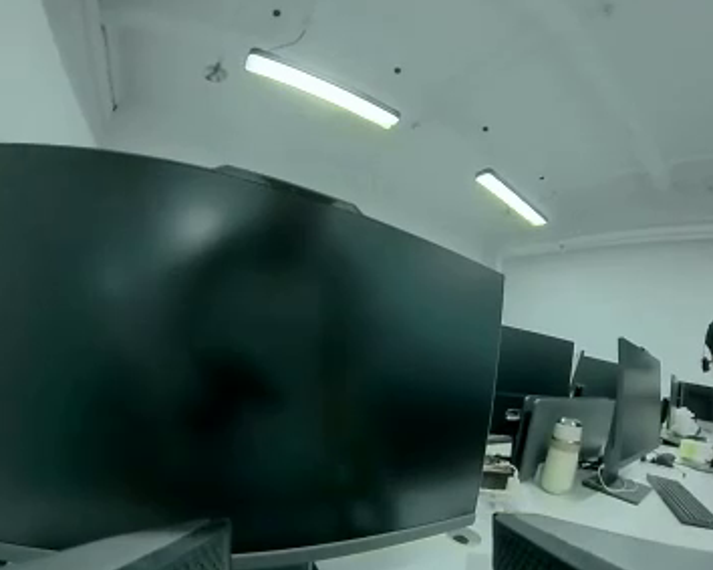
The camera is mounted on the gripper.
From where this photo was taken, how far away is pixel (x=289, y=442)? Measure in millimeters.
about 216 millimeters

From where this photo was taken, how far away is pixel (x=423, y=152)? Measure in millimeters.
about 3466 millimeters

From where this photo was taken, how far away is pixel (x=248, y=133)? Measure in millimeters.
about 3283 millimeters

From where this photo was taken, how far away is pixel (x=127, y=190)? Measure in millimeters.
about 204 millimeters

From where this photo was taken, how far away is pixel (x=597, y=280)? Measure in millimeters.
about 3353 millimeters

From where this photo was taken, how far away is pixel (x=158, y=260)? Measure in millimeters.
about 205 millimeters

